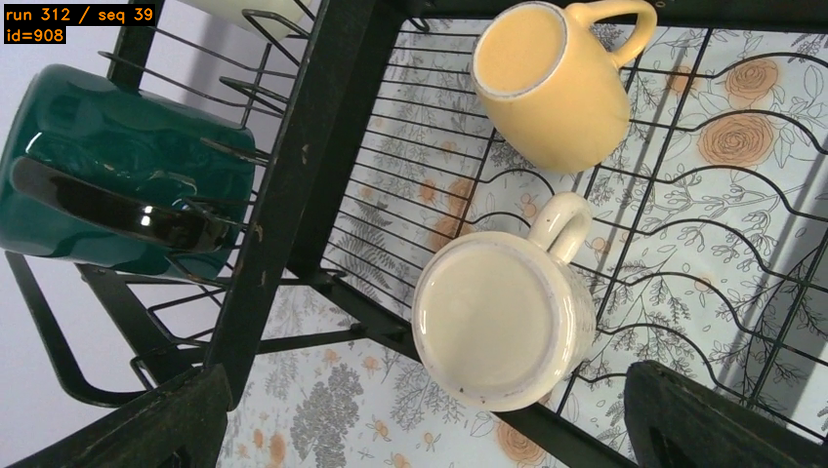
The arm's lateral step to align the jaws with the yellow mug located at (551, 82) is 7 cm right.
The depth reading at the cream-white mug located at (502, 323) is 23 cm.
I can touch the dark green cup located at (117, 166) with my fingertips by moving 12 cm left, 2 cm up and 9 cm forward.
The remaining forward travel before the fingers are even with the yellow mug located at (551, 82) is 16 cm.
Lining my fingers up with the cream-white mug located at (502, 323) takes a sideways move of 4 cm right.
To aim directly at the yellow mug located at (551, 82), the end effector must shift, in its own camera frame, up.
